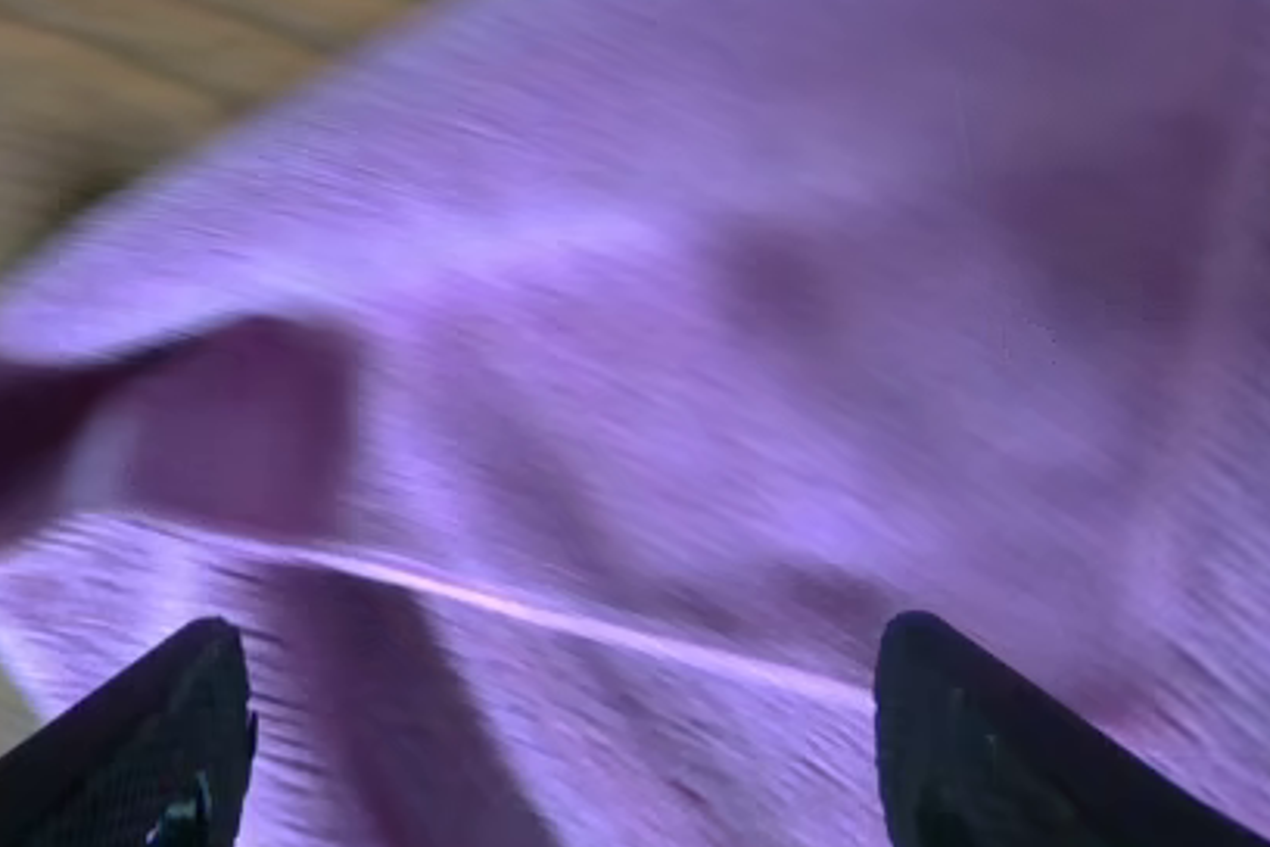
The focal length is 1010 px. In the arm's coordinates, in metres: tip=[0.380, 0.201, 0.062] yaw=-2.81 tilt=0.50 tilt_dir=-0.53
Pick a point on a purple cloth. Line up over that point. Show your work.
Purple cloth: at (913, 244)
Going straight down, the gripper lands at: (697, 517)
Error right in the picture ≈ 0.032 m
Error up in the picture ≈ 0.043 m
Picture right, in the arm's axes = (cos(yaw), sin(yaw)) = (cos(-2.81), sin(-2.81)) = (-0.946, -0.326)
Picture up, in the arm's axes = (-sin(yaw), cos(yaw)) = (0.326, -0.946)
Move = error right × picture right + error up × picture up = 0.032 × (-0.946, -0.326) + 0.043 × (0.326, -0.946) = (-0.016, -0.051) m
New position = tip + move = (0.380, 0.201) + (-0.016, -0.051) = (0.364, 0.150) m
Distance to move = √((-0.016)² + (-0.051)²) = 0.053 m
Lined up to begin with (within 0.02 m)? 0.053 ≥ 0.02, so no
